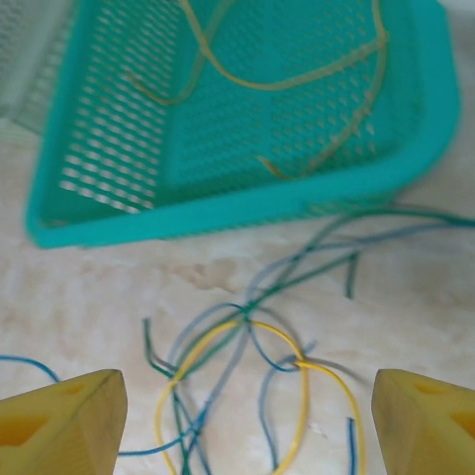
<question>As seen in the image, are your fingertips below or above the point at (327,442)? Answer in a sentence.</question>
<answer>The fingertips appear above the point at (327,442) in the image.</answer>
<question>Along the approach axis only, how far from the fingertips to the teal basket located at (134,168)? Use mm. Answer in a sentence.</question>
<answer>That'd be 252 millimetres.</answer>
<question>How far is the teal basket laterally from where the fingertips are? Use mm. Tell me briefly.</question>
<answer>95 millimetres left to line up with the teal basket.</answer>
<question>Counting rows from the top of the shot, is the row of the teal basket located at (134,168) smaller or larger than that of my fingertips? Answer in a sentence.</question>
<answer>The row number is smaller for the teal basket located at (134,168).</answer>
